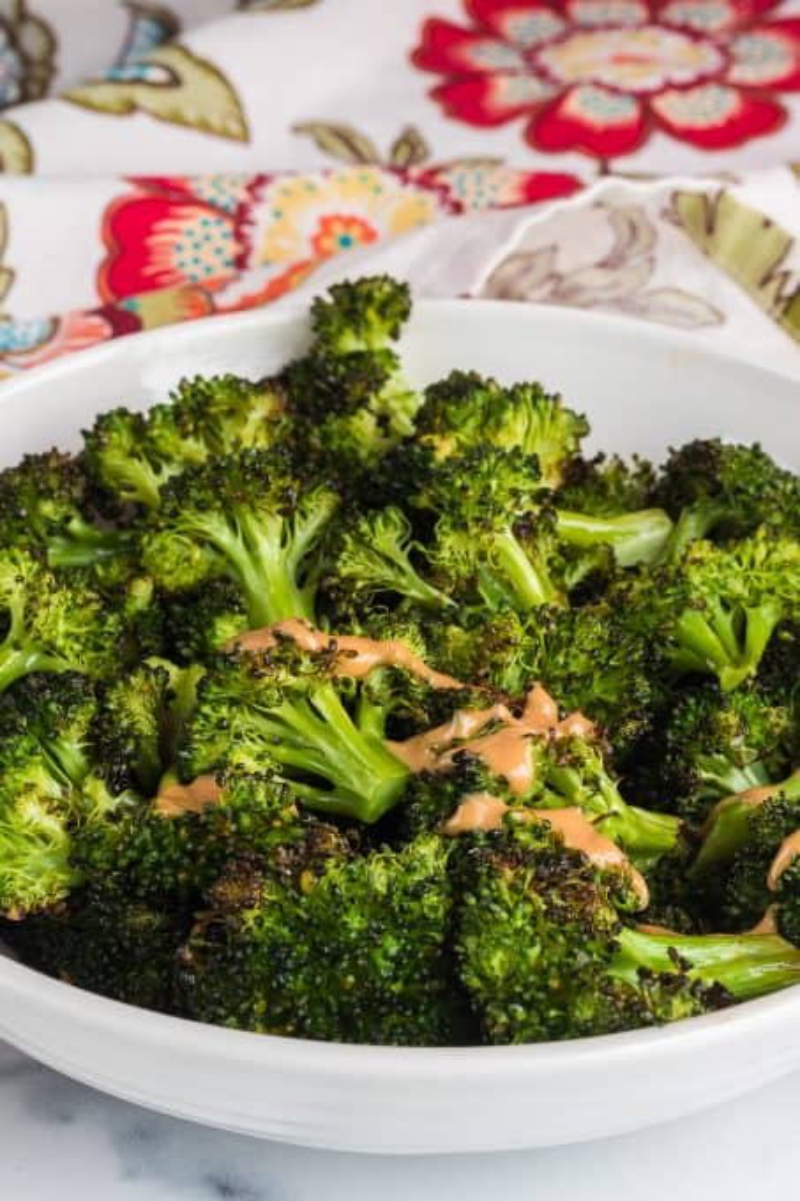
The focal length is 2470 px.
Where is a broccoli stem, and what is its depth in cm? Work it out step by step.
Pixel: (332, 756)
Edge pixels: (274, 707), (392, 806)
Span in pixels = sqrt((392 - 274)^2 + (806 - 707)^2) = 154 px
Actual span ≈ 3.7 cm
Depth = focal length * actual span / span in pixels = 2470 * 3.7 / 154 = 59.3 cm
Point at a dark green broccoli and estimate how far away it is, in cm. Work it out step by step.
Pixel: (329, 949)
Edge pixels: (181, 966), (445, 935)
Span in pixels = sqrt((445 - 181)^2 + (966 - 935)^2) = 266 px
Actual span ≈ 6.0 cm
Depth = focal length * actual span / span in pixels = 2470 * 6.0 / 266 = 55.7 cm
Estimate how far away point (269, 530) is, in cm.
66.3
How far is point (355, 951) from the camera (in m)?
0.550
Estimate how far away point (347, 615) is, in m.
0.645
